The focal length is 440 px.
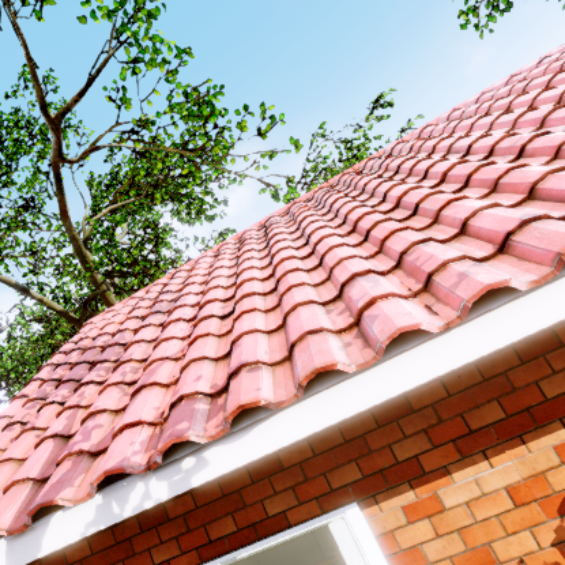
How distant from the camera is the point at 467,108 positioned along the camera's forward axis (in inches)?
291

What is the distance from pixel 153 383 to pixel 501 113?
508cm

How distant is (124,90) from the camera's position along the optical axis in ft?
31.9

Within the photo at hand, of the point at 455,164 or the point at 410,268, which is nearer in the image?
the point at 410,268

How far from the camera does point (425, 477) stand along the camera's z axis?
2999mm

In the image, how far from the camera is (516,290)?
8.41ft

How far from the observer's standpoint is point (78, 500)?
2.70 meters

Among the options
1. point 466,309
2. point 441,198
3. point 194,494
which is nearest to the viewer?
point 466,309

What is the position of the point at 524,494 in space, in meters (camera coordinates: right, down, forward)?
(1.48, 1.33, 2.89)

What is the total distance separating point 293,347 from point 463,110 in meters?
6.02

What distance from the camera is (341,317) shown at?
3.20m

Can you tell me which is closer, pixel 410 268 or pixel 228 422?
pixel 228 422

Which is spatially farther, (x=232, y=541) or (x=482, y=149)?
(x=482, y=149)

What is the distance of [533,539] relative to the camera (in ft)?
9.33

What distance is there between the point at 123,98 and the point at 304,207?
19.6 feet

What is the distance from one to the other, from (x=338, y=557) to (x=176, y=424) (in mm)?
4032

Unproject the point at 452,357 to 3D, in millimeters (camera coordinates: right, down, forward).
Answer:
(906, 416, 2512)

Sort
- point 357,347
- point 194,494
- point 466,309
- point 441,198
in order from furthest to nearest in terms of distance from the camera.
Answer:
1. point 441,198
2. point 194,494
3. point 357,347
4. point 466,309

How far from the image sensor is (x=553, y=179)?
331cm

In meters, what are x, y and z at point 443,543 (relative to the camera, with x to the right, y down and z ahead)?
(1.01, 1.69, 2.91)

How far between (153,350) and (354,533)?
8.75 feet

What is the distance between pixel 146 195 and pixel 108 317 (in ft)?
23.5

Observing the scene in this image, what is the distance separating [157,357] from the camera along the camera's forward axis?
4.12 meters
